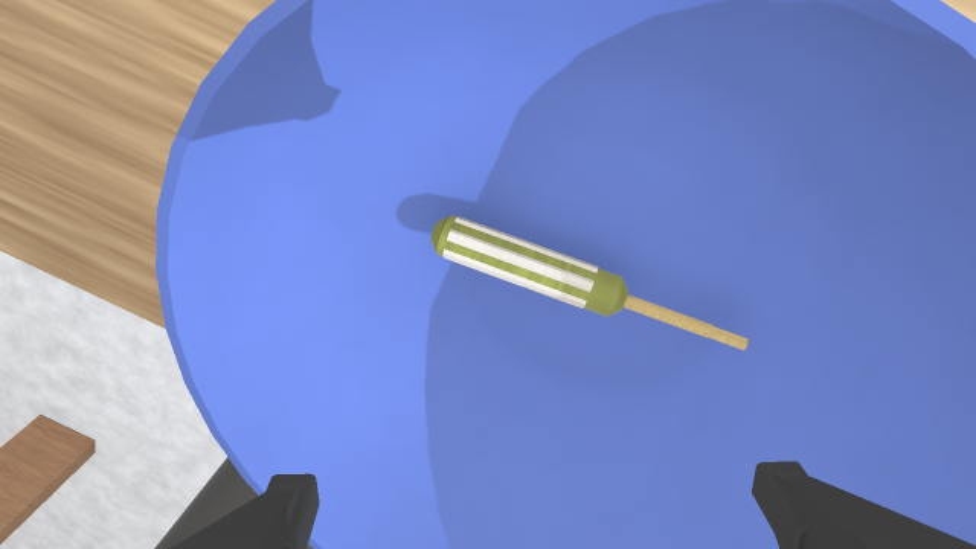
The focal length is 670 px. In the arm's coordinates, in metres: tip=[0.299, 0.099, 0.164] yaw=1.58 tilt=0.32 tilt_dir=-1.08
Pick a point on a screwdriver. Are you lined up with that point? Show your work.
Screwdriver: pixel (555, 275)
Going straight down, the gripper lands at: (598, 249)
Error right in the picture ≈ -0.009 m
Error up in the picture ≈ -0.002 m
Picture right, in the arm's axes = (cos(yaw), sin(yaw)) = (cos(1.58), sin(1.58)) = (-0.009, 1.000)
Picture up, in the arm's axes = (-sin(yaw), cos(yaw)) = (-1.000, -0.009)
Move = error right × picture right + error up × picture up = -0.009 × (-0.009, 1.000) + (-0.002) × (-1.000, -0.009) = (0.002, -0.009) m
New position = tip + move = (0.299, 0.099) + (0.002, -0.009) = (0.301, 0.090) m
Length of the move = √(0.002² + (-0.009)²) = 0.009 m
Lined up (within 0.02 m)? 0.009 < 0.02, so yes
